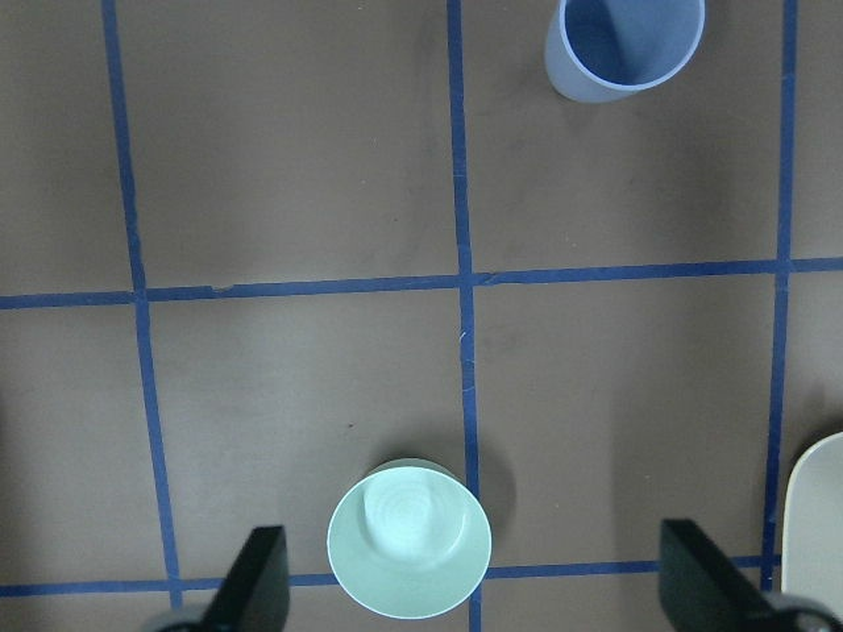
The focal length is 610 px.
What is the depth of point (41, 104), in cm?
43.7
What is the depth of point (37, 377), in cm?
46.9
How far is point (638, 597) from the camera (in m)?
0.497
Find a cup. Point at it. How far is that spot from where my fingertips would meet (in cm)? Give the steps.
Where the fingertips would meet: pixel (469, 538), depth ≈ 16.0 cm
Cup: pixel (408, 529), depth ≈ 48.6 cm
Ahead = object depth - fingertip depth = 48.6 - 16.0 = 32.6 cm
Right of the fingertips ≈ -2.3 cm
Down from the fingertips ≈ 11.1 cm
Total distance = sqrt(ahead^2 + right^2 + down^2) = sqrt(32.6^2 + (-2.3)^2 + 11.1^2) = 34.5 cm
